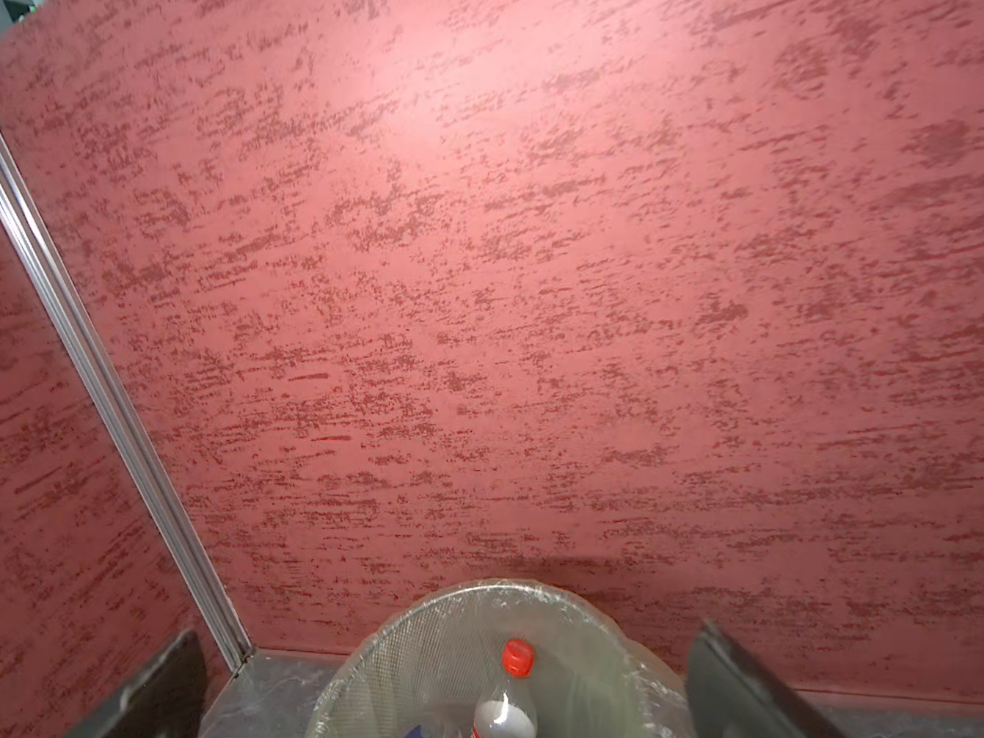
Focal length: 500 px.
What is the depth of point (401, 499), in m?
0.681
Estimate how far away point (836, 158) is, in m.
0.403
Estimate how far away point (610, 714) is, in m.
0.437
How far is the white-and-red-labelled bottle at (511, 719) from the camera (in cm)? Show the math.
Physical size: about 6.0 cm
Opposite edges: (474, 712), (536, 724)
Size in the image = sqrt((536 - 474)^2 + (724 - 712)^2) = 63 px
Depth = focal length * physical size / size in the image = 500 * 6.0 / 63 = 47.6 cm
